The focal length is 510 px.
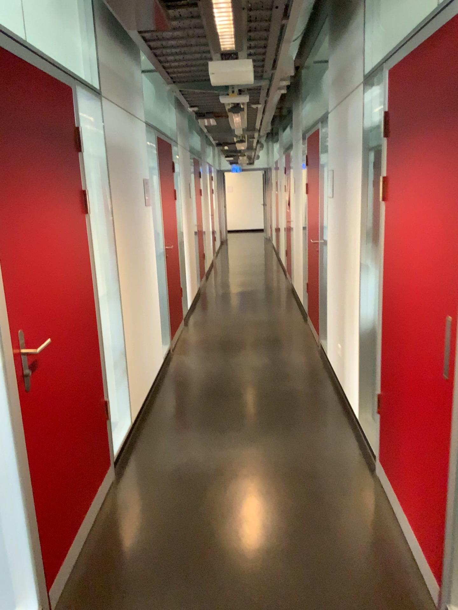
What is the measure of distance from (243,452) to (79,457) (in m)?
1.12

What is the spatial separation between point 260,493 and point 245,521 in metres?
0.25

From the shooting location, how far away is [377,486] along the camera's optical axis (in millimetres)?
2688

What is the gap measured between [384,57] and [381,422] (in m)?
1.81

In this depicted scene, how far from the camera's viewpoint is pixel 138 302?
3607mm

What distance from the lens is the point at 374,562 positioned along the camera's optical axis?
7.15ft

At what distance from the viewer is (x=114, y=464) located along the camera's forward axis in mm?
2988

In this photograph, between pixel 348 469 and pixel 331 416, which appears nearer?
pixel 348 469

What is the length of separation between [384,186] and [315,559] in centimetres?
174

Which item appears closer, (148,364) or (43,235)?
(43,235)

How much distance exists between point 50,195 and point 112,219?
3.68ft

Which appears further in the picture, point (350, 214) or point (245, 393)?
point (245, 393)

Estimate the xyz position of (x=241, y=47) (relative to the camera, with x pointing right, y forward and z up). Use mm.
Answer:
(65, 2529, 1254)

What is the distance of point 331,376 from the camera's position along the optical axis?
4.33 m

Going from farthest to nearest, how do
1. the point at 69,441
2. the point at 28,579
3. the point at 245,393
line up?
the point at 245,393 → the point at 69,441 → the point at 28,579

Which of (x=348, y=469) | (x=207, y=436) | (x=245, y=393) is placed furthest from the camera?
(x=245, y=393)

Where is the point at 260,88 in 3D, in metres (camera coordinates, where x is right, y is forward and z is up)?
(0.23, 3.58, 1.49)

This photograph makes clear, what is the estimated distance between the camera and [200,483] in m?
2.81

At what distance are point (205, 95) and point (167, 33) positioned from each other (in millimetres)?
1410

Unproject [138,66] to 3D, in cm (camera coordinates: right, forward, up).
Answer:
(-68, 383, 175)

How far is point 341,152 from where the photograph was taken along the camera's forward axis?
3398 millimetres

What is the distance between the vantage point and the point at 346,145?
10.8 feet

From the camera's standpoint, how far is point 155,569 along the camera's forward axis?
86.5 inches
